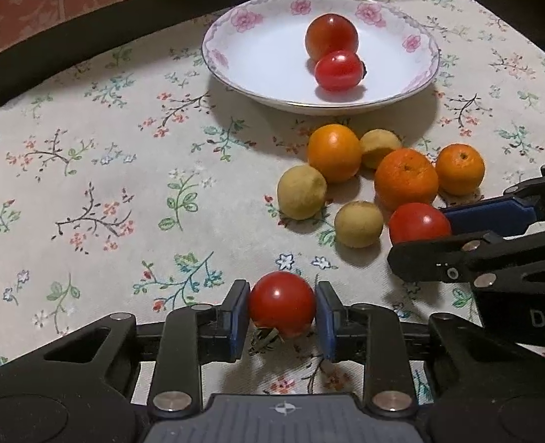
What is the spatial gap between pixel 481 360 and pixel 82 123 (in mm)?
301

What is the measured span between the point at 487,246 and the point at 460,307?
0.075 meters

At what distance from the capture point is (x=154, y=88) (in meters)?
0.287

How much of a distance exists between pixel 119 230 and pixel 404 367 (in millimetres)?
181

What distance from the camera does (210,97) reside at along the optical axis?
27.6 cm

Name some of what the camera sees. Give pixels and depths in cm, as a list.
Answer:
- tablecloth (61, 176): 23.3 cm
- red tomato (282, 304): 14.5 cm
- white floral bowl (236, 31): 29.2 cm

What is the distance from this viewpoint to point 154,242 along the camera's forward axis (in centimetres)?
20.2

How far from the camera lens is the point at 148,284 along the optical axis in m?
0.187

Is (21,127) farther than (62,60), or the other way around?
(62,60)

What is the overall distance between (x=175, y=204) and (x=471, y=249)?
0.530 ft

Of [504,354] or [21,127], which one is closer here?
[504,354]

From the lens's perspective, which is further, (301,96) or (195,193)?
(301,96)

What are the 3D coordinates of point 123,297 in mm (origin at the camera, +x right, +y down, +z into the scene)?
(-78, 40, 182)

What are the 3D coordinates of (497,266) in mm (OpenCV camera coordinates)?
(72, 15, 104)

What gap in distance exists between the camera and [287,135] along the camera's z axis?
24.7cm

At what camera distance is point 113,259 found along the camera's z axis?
0.196m

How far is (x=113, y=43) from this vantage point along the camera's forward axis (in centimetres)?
31.6

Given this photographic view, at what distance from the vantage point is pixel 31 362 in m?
0.065
